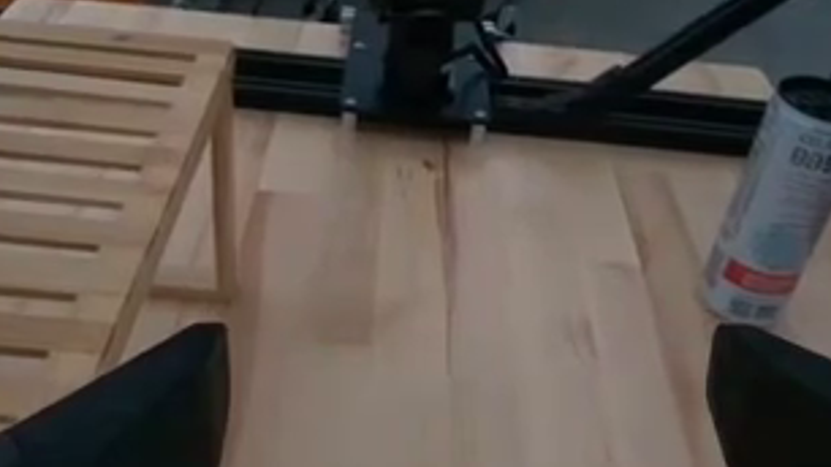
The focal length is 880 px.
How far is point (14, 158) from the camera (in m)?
0.358
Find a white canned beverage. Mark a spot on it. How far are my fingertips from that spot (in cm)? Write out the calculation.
Where the fingertips would meet: at (486, 373), depth ≈ 11.0 cm
White canned beverage: at (813, 134), depth ≈ 48.7 cm
Ahead = object depth - fingertip depth = 48.7 - 11.0 = 37.7 cm
Right of the fingertips ≈ 21.7 cm
Down from the fingertips ≈ -6.7 cm
Total distance = sqrt(ahead^2 + right^2 + down^2) = sqrt(37.7^2 + 21.7^2 + (-6.7)^2) = 44.0 cm
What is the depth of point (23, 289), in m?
0.293
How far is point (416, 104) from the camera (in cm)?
72.7
